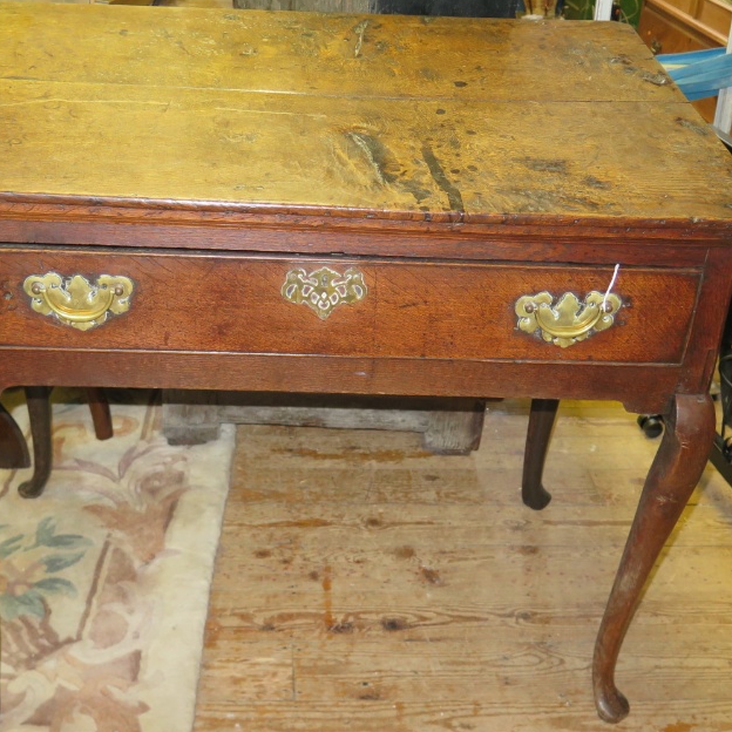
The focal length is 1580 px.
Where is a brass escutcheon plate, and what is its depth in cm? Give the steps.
Position in the image: (79, 298)
Edges: (25, 292), (129, 300)
Span in pixels = √((129 − 25)² + (300 − 292)²) = 104 px
Actual span ≈ 9.7 cm
Depth = focal length × actual span ÷ span in pixels = 1580 × 9.7 ÷ 104 = 147.4 cm
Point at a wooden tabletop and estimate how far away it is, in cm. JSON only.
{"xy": [316, 122], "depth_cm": 156.0}
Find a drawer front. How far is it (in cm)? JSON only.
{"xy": [311, 303], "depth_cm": 147.0}
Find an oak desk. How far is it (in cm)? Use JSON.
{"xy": [309, 229], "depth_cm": 142.6}
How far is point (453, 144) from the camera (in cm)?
152.8
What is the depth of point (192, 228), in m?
1.429
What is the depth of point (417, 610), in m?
1.957
